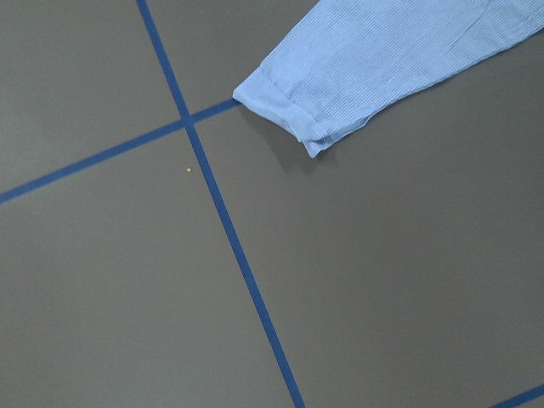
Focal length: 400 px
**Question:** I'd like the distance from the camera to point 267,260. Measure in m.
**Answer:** 0.416

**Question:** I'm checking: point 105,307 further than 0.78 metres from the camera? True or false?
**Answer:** False

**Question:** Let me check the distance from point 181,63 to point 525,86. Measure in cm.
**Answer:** 37.2

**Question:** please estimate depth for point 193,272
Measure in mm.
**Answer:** 417

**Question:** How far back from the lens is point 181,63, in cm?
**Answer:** 43.1

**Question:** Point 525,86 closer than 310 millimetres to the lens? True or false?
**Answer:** False

